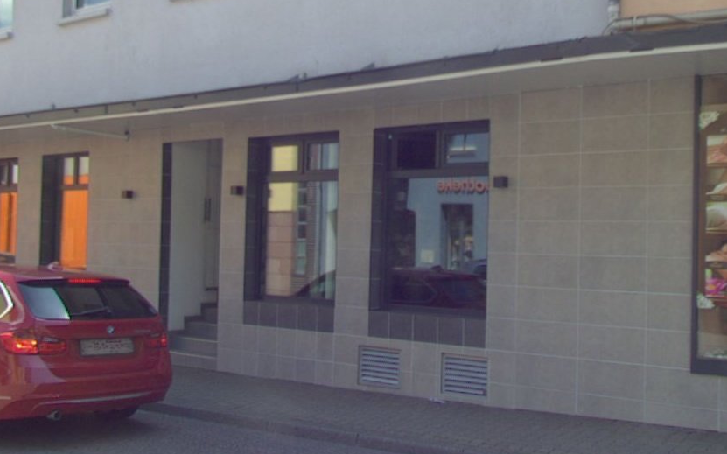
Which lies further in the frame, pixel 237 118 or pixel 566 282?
pixel 237 118

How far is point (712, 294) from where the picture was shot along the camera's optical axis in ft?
23.5

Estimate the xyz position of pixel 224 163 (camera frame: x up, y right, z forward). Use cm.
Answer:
(87, -195, 1219)

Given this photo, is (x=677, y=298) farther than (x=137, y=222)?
No

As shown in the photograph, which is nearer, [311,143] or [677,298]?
[677,298]

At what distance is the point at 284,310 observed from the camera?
32.6 ft

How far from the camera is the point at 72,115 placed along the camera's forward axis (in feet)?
34.6

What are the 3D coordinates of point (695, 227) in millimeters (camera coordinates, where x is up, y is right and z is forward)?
(-4, 2759, 7279)

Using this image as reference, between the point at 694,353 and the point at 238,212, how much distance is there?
5.48m

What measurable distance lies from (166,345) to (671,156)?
14.8ft

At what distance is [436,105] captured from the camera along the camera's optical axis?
8785mm

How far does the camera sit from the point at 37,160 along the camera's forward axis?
1309 centimetres

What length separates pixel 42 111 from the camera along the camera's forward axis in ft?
35.2

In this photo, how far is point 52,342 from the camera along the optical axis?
6382mm

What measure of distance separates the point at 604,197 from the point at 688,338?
1.37 metres

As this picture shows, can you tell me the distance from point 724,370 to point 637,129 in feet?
6.83

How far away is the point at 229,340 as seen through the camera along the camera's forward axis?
10.4 m

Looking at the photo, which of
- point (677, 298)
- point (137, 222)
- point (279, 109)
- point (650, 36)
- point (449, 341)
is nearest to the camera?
point (650, 36)

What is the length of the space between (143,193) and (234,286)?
6.89 ft

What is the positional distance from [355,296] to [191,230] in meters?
3.36

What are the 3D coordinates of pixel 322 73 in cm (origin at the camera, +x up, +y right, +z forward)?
(167, -46, 976)

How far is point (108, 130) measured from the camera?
11916 mm

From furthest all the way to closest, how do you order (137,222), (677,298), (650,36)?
(137,222), (677,298), (650,36)
